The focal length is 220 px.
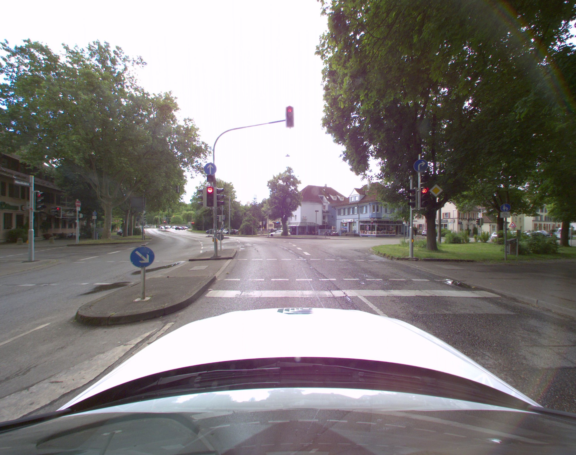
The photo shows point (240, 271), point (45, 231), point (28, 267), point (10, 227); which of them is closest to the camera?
point (240, 271)

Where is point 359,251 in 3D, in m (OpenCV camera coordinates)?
(4.66, 1.72, 14.91)

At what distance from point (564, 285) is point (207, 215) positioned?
74.5m

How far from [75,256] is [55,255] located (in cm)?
220

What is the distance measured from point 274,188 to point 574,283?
111 ft

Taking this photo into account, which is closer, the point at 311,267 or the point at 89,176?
the point at 311,267

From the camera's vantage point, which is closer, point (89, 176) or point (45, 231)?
point (89, 176)

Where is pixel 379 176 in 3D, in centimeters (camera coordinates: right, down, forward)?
(661, -373, 1641)

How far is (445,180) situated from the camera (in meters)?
12.6

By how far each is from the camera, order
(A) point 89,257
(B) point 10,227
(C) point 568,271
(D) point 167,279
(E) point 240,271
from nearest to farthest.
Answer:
(D) point 167,279 → (E) point 240,271 → (C) point 568,271 → (A) point 89,257 → (B) point 10,227

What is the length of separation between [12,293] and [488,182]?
31.7 metres

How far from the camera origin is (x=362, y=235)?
1831 inches

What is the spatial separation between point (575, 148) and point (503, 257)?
18.8 feet

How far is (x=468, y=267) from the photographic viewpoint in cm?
866

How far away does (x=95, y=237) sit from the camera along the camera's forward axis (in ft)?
76.1

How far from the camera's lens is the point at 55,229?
28601 mm

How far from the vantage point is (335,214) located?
61.6 m

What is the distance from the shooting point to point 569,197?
56.7 feet

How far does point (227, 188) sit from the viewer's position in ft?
231

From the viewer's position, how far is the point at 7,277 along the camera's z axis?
710cm

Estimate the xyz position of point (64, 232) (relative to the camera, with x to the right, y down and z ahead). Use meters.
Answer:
(-32.52, 0.93, 30.84)

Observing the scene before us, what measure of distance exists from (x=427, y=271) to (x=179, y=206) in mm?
55768

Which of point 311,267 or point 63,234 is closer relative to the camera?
point 311,267
